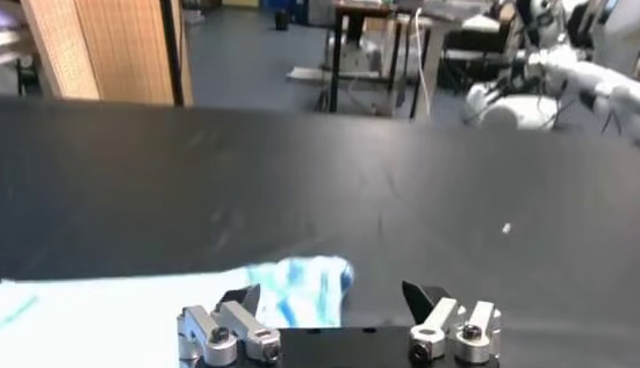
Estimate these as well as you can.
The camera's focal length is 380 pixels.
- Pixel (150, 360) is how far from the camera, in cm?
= 19.7
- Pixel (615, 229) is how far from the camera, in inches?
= 13.1
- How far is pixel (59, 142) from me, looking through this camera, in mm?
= 409
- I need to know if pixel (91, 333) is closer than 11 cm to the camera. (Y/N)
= N
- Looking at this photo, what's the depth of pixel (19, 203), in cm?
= 31.2
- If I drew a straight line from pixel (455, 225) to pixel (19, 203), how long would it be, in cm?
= 36.6
